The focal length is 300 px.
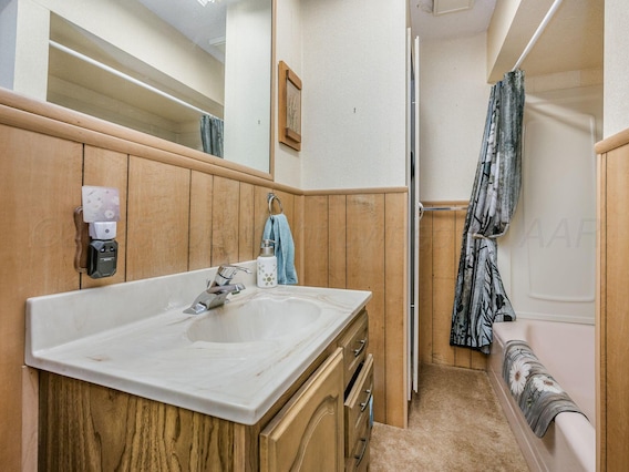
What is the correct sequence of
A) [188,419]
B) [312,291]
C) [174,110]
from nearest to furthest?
1. [188,419]
2. [174,110]
3. [312,291]

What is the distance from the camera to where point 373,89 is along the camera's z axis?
151 centimetres

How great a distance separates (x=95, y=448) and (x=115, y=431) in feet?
0.20

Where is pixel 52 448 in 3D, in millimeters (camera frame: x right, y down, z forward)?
(-465, 376, 530)

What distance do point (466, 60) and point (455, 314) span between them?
182 cm

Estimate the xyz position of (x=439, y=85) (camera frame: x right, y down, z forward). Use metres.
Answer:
(0.93, -1.11, 2.20)

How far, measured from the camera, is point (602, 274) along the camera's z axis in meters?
0.79

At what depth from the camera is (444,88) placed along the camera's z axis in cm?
219

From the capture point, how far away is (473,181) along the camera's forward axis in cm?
213

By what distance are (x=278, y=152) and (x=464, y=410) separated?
1686 mm

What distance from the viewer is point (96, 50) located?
691 mm

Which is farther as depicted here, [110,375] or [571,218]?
[571,218]

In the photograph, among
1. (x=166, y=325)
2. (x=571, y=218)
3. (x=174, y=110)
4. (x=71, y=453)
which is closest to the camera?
(x=71, y=453)

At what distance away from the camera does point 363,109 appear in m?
1.53

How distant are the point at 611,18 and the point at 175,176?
1.24 metres

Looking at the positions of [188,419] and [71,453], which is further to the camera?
[71,453]

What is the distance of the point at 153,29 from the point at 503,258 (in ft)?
7.46

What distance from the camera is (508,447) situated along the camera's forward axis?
134 cm

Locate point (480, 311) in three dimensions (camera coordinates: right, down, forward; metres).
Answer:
(1.10, 0.50, 1.96)

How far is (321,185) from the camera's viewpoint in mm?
1621

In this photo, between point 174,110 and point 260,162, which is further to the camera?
point 260,162

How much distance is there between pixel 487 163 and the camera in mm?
1949

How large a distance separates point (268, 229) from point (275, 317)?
1.39 feet
